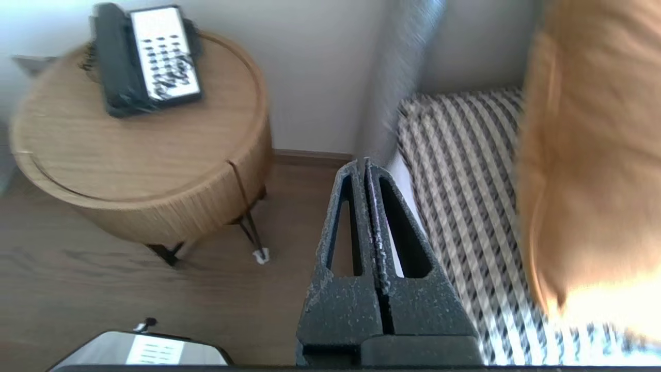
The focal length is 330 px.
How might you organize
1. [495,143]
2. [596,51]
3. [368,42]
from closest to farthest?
[596,51] → [495,143] → [368,42]

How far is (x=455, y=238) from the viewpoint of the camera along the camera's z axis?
415 millimetres

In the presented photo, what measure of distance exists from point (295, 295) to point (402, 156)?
25.37 inches

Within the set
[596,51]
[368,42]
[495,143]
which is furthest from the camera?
[368,42]

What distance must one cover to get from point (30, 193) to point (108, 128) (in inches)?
33.59

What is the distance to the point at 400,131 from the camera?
1.723 ft

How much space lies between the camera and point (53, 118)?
550 millimetres

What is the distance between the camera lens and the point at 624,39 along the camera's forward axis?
0.915 ft

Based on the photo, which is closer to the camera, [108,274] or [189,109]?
[189,109]

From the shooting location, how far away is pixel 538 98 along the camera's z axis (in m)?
0.329

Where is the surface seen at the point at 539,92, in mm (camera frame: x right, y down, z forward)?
(209, -95, 331)

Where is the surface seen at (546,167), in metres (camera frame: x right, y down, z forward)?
(0.207, -0.019, 0.317)

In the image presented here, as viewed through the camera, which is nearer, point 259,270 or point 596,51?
point 596,51

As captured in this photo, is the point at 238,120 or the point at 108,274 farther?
the point at 108,274

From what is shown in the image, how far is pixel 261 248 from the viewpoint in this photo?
1.033 meters

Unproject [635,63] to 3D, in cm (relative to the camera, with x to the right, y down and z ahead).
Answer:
(25.0, -10.1, 26.9)

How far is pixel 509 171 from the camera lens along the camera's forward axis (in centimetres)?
42.1

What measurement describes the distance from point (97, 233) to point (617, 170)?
1.262m

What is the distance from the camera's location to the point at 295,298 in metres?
0.992

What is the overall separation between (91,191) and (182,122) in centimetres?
17.4

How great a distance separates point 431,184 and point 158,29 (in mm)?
553

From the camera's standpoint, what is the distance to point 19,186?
1.115m

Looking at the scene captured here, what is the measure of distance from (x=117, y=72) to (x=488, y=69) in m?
0.597
